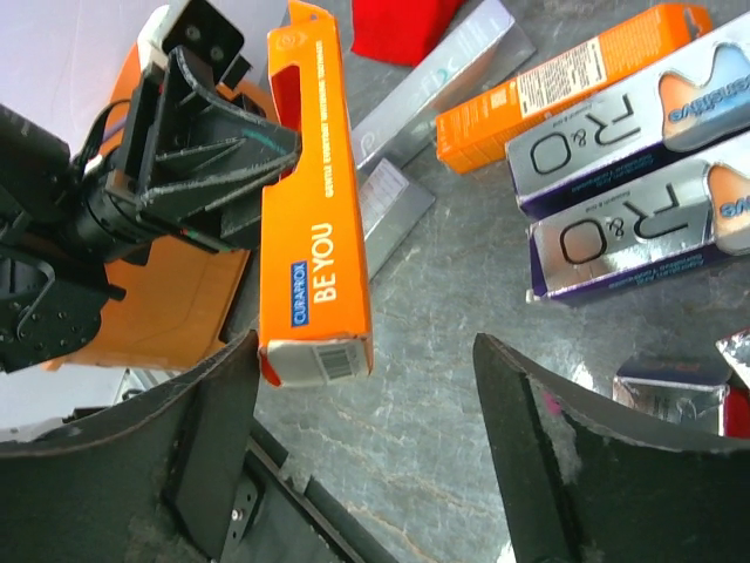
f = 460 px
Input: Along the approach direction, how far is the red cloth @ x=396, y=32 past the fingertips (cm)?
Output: 39.4
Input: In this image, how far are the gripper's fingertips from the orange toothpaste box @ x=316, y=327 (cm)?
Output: 2.0
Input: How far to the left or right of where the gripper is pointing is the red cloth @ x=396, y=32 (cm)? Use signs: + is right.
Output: 2.8
